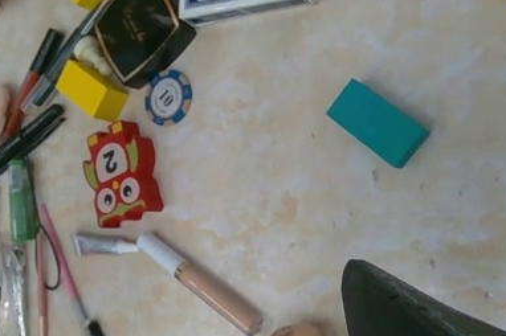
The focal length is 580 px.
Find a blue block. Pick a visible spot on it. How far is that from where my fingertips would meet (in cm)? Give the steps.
Where the fingertips would meet: at (170, 272), depth ≈ 14.9 cm
Blue block: at (390, 132), depth ≈ 30.3 cm
Forward = object depth - fingertip depth = 30.3 - 14.9 = 15.4 cm
Right of the fingertips ≈ 11.2 cm
Down from the fingertips ≈ -5.2 cm
Total distance = √(forward² + right² + down²) = √(15.4² + 11.2² + (-5.2)²) = 19.7 cm
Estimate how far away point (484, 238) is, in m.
0.28
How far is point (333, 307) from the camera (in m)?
0.33
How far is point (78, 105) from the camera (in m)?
0.42
